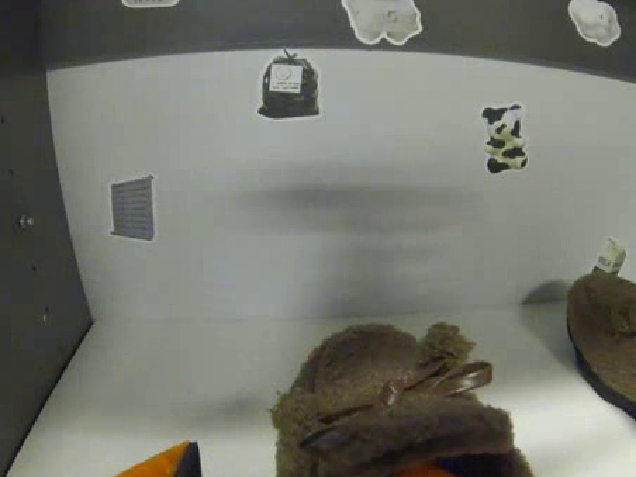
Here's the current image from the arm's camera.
Distance of the pale bottom shelf at (142, 374) from the lens?
Answer: 25.4cm
please estimate depth for the surface at (121, 325)
Answer: 30.1cm
Straight-line distance, the surface at (121, 325) to the pale bottom shelf at (142, 374)?
Answer: 6.4cm
